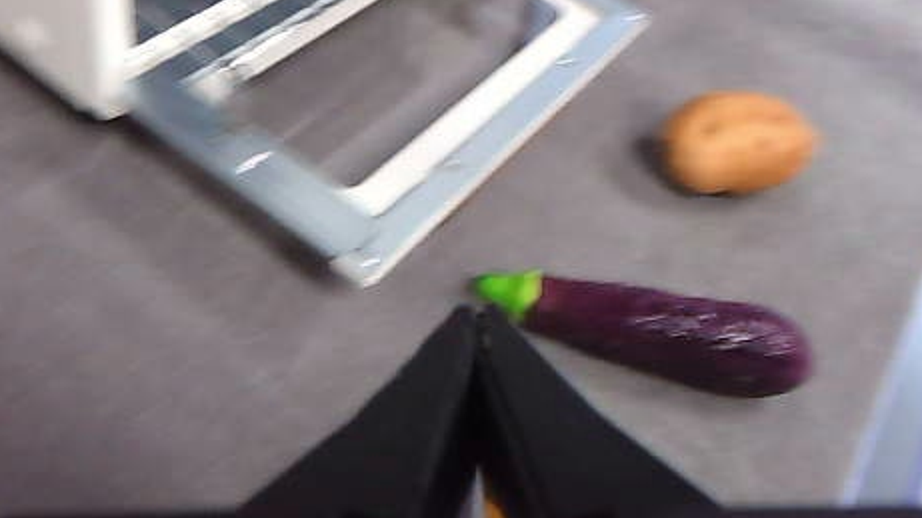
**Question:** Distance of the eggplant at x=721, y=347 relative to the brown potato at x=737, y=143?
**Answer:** ~13.6 centimeters

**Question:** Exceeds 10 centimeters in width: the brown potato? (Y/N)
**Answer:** N

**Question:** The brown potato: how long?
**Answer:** ~9.3 centimeters

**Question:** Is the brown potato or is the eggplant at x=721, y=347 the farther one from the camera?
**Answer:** the brown potato

